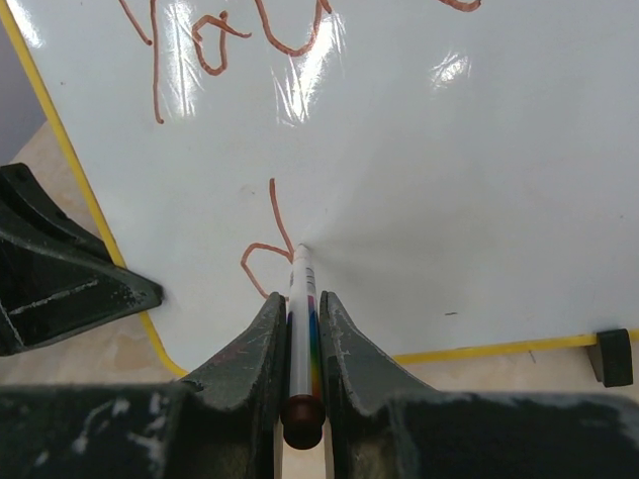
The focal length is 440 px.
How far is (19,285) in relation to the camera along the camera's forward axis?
0.793 ft

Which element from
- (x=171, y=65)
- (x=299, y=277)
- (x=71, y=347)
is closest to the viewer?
(x=299, y=277)

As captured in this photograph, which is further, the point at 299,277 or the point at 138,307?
the point at 138,307

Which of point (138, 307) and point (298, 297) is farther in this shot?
point (138, 307)

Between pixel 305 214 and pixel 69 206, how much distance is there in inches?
13.27

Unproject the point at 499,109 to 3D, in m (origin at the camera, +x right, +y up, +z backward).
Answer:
(0.072, 0.052, -0.173)

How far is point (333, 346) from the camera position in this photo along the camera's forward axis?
97 mm

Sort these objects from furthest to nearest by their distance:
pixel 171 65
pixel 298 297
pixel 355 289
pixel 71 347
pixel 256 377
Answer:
pixel 71 347, pixel 355 289, pixel 171 65, pixel 298 297, pixel 256 377

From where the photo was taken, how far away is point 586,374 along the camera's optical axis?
23.2cm

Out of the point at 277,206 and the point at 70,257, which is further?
the point at 70,257

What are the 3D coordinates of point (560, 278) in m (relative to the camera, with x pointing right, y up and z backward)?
(0.110, -0.018, -0.198)

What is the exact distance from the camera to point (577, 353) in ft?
0.78

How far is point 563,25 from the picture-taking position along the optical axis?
15.7 centimetres

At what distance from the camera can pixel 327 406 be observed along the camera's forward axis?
0.09 metres

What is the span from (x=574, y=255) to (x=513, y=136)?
6.2 cm

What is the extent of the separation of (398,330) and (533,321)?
65 millimetres

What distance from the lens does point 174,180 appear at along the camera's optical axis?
21.6 cm

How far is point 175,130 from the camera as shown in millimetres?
205

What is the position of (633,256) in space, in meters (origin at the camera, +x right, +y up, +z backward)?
(0.136, -0.007, -0.187)

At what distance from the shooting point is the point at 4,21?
0.644ft

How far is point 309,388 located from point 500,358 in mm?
189

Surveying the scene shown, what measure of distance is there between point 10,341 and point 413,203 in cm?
23.0
